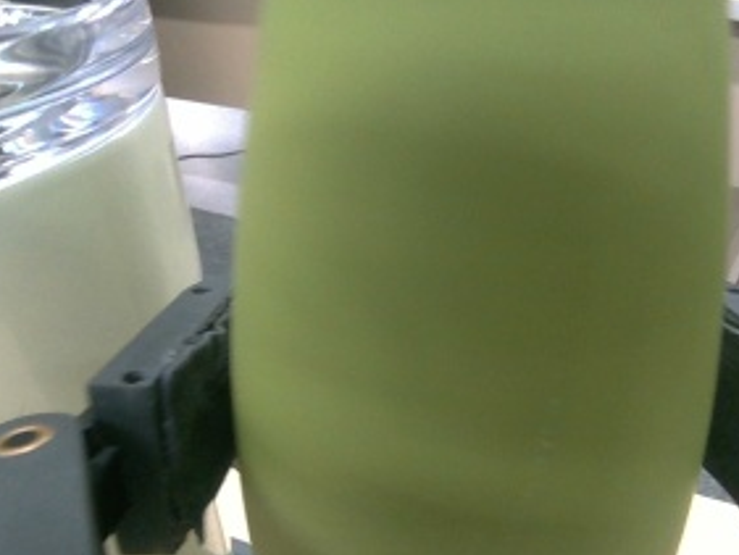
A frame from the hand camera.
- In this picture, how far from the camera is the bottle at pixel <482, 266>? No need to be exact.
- It's 2 in away.
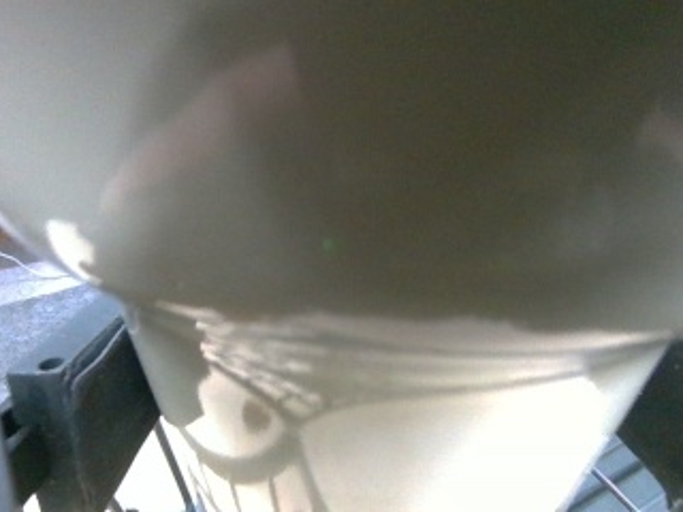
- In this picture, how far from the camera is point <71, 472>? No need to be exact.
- It's 3 in away.
